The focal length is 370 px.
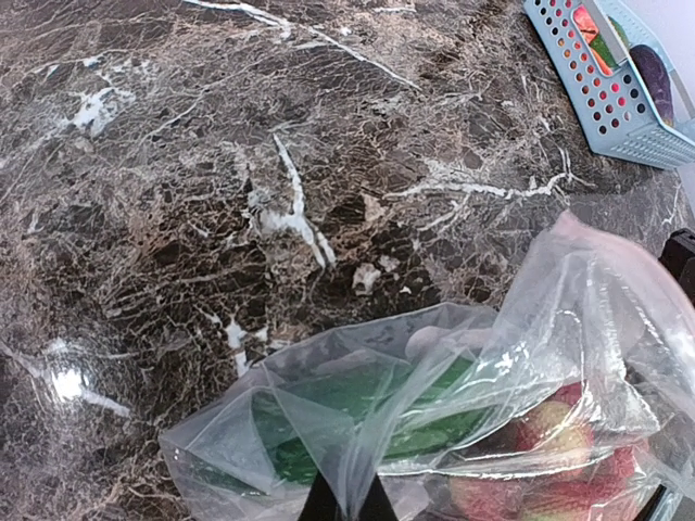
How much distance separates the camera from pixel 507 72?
0.27m

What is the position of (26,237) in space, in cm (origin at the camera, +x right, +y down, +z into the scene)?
(-13.8, -1.1, 12.4)

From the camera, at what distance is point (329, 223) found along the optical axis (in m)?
0.18

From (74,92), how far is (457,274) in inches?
8.92

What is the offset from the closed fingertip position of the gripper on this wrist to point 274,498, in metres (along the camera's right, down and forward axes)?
(-0.030, 0.048, 0.044)

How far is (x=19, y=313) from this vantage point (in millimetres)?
117

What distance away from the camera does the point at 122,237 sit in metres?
0.14

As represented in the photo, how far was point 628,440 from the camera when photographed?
0.18m

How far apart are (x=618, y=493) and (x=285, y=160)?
0.994 ft

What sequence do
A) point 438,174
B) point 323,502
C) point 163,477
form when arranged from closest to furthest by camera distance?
point 323,502 < point 163,477 < point 438,174

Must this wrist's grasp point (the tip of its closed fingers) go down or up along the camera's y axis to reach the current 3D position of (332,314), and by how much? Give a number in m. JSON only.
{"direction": "up", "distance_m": 0.030}

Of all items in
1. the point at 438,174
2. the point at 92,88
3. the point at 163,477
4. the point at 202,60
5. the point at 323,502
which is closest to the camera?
the point at 323,502

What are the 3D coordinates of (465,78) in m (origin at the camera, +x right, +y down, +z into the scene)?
(0.093, -0.134, 0.240)

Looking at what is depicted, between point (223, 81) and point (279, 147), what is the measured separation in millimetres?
49

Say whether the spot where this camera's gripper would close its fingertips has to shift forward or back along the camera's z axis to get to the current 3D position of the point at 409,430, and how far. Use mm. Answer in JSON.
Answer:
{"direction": "forward", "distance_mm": 50}

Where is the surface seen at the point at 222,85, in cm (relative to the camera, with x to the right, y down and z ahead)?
(-6.0, -9.1, 17.2)

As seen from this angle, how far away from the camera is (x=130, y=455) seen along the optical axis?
123 millimetres

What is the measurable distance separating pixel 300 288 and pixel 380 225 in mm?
53

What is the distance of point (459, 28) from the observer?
0.842 feet

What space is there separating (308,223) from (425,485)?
0.14 metres

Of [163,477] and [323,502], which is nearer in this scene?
[323,502]

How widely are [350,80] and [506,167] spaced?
0.395 feet

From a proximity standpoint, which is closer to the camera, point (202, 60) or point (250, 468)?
point (250, 468)

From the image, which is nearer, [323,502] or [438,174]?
[323,502]

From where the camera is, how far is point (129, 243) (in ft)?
0.47

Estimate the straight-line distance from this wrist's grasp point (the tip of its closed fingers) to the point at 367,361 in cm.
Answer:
7.0

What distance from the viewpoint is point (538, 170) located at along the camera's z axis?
0.25 m
